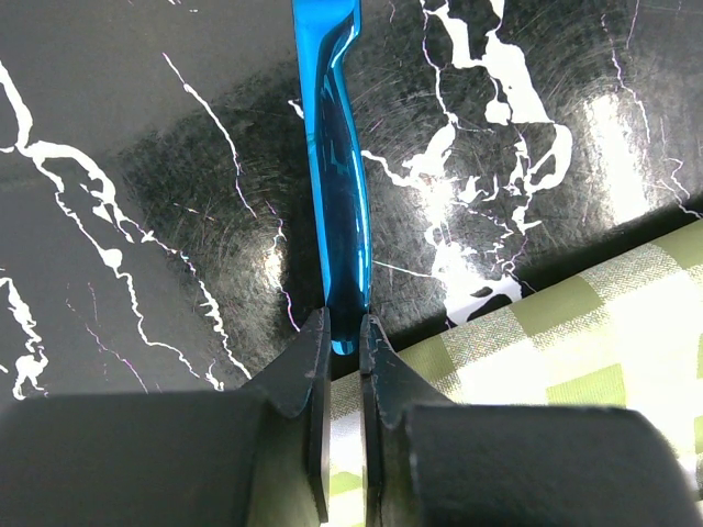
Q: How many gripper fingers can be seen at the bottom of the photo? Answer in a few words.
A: Two fingers
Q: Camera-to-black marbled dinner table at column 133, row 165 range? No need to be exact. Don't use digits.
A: fourteen centimetres
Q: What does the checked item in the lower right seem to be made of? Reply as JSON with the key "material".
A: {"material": "woven fabric"}
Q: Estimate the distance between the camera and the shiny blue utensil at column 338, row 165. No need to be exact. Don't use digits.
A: thirteen centimetres
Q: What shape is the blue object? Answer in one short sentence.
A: It is long and narrow, with a rounded end.
